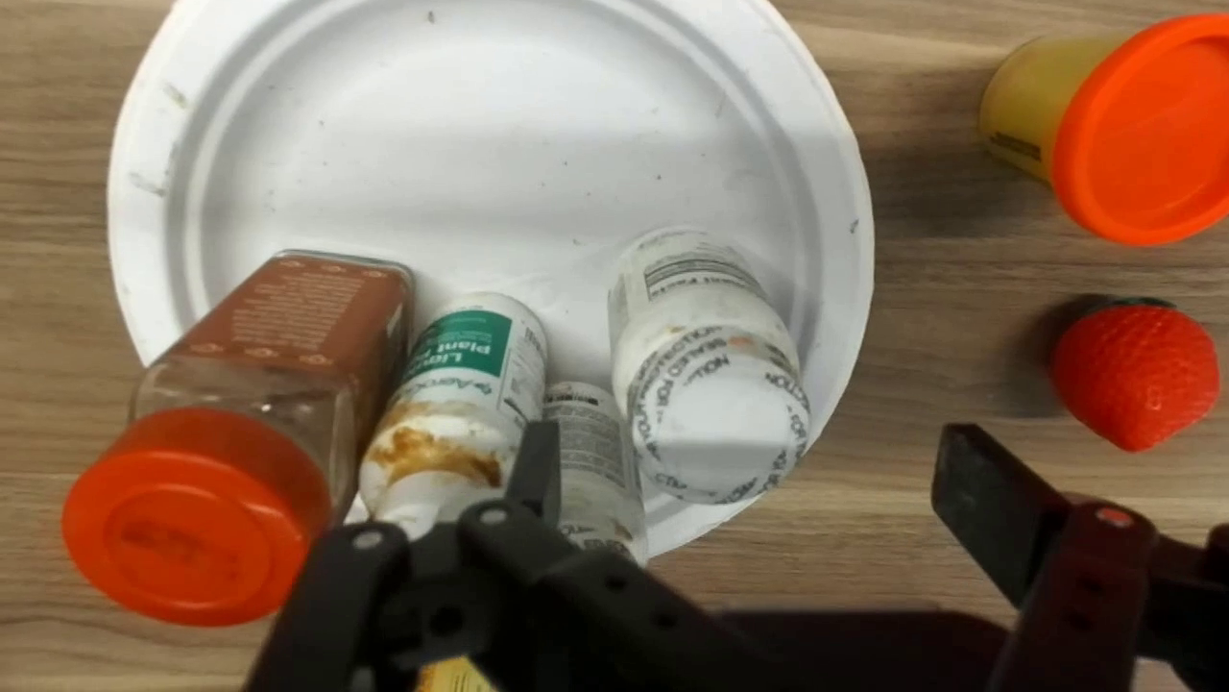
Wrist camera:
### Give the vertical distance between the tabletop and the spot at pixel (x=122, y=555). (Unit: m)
0.108 m

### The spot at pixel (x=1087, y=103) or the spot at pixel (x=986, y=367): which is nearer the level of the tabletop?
The spot at pixel (x=986, y=367)

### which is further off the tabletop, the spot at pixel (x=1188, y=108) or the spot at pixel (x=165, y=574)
The spot at pixel (x=165, y=574)

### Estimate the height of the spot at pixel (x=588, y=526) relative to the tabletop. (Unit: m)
0.071 m

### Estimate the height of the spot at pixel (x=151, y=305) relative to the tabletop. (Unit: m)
0.020 m

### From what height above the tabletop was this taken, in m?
0.212 m

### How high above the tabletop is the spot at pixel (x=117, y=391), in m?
0.000 m

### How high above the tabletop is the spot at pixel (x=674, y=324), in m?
0.066 m

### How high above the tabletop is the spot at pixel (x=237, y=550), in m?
0.108 m

